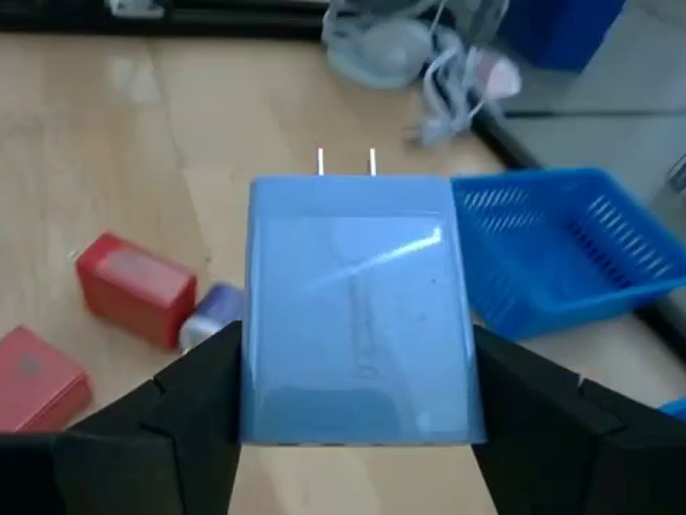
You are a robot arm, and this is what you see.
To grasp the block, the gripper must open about 4.3 cm.
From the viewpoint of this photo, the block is 8.8 cm away.
